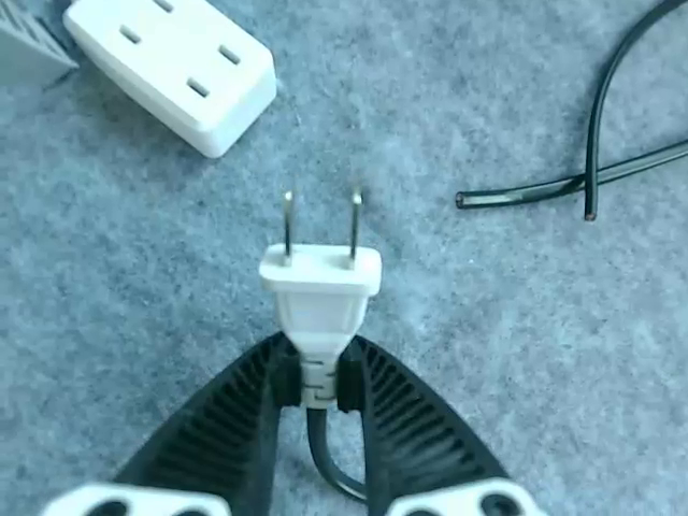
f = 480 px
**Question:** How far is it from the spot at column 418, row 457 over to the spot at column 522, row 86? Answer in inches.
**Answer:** 4.9 in

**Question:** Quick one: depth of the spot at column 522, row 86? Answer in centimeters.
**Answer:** 15.8 cm

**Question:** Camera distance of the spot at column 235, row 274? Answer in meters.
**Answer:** 0.135 m

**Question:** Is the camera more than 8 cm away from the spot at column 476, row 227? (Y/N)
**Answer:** Y

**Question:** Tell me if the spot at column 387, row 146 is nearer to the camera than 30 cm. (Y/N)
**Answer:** Y

